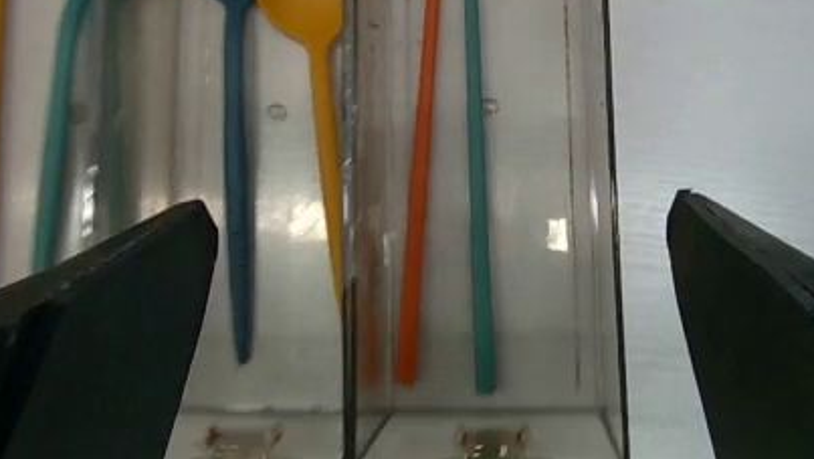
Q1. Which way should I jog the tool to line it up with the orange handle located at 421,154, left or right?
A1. Left.

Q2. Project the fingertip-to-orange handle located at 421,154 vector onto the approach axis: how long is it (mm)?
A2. Close to 95 millimetres.

